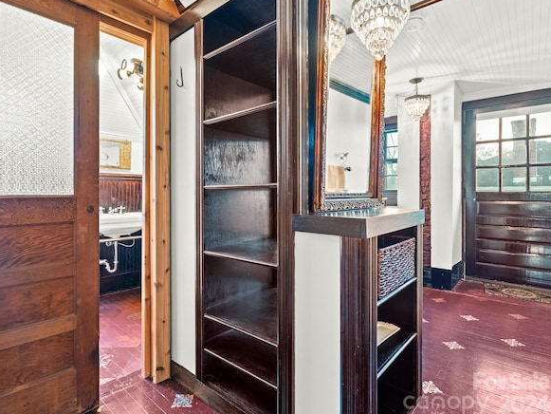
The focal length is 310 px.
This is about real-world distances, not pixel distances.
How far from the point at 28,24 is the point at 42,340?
1.54 meters

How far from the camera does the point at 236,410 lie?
5.20 feet

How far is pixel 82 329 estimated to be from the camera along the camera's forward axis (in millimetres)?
1618

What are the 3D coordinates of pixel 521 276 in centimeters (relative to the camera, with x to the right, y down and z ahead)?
(315, 89, 403)

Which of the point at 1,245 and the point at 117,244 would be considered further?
the point at 117,244

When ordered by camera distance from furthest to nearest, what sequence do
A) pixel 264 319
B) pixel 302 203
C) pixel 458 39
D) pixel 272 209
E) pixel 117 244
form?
pixel 117 244, pixel 458 39, pixel 272 209, pixel 264 319, pixel 302 203

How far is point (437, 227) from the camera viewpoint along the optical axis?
396cm

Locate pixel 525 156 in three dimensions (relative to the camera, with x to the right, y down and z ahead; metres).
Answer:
(3.16, -0.65, 3.94)

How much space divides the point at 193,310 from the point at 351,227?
1150 mm

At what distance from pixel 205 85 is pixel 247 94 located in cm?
38

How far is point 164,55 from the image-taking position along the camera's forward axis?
189 cm

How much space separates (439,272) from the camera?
12.9ft

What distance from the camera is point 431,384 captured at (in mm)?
1944

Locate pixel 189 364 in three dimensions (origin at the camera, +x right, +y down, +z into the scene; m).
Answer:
(-0.53, 0.95, 1.87)

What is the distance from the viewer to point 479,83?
382 cm

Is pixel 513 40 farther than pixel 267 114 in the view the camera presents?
Yes

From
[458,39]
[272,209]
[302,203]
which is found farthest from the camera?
[458,39]

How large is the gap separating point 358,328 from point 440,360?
58.8 inches

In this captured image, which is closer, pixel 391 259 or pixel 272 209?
pixel 391 259

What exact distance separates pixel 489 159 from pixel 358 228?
13.2 feet

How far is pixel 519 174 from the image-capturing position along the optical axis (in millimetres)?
3987

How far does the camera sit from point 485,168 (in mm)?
4202

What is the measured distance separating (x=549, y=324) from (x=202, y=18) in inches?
148
